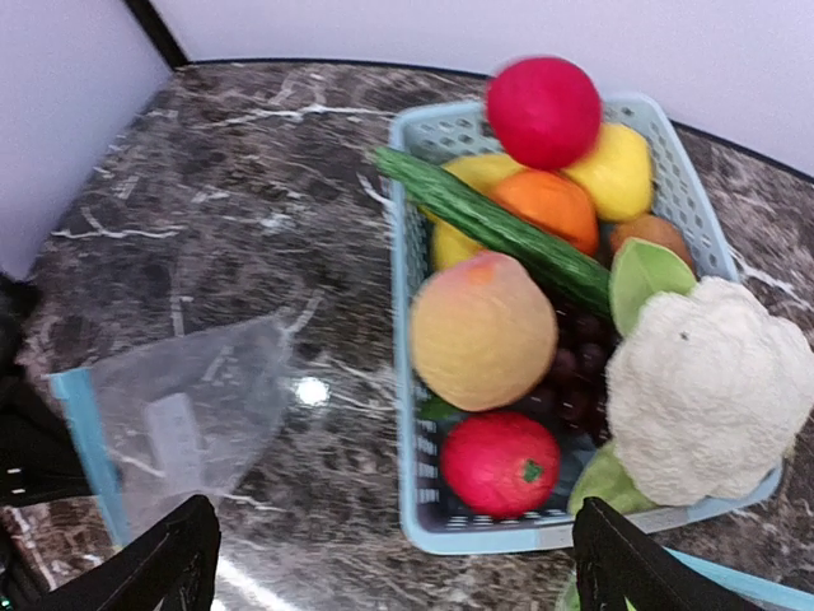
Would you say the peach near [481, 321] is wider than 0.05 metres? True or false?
true
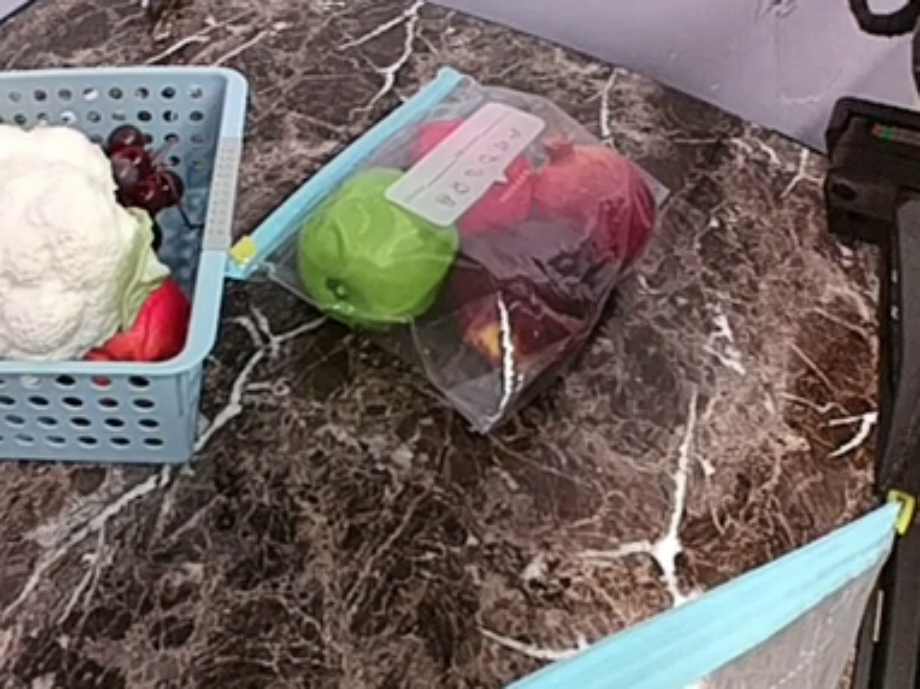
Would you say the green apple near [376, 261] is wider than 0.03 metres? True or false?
true
